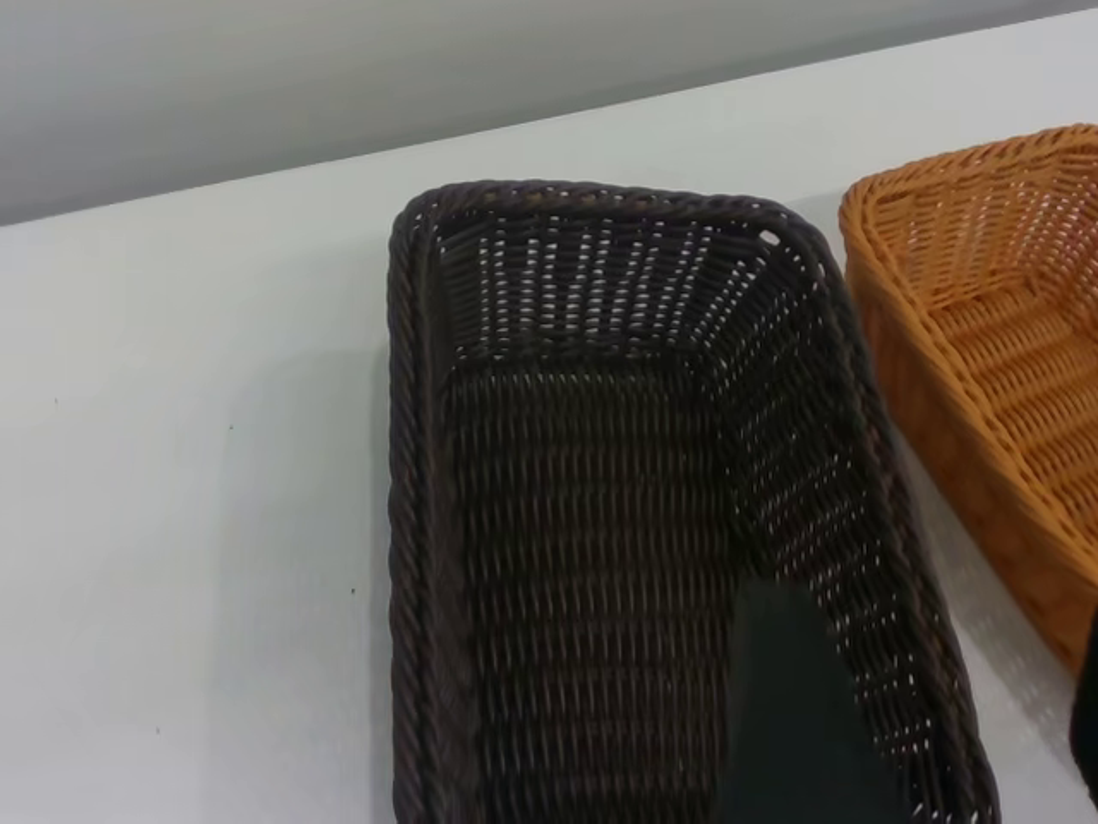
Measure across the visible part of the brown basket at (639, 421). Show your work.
Real size ≈ 20.1 cm
Edge pixels: (390, 504), (908, 501)
Apparent size = √((908 − 390)² + (504 − 501)²) = 518 px
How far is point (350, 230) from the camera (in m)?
0.588
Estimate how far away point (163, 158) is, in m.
0.642
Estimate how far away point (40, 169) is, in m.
0.618
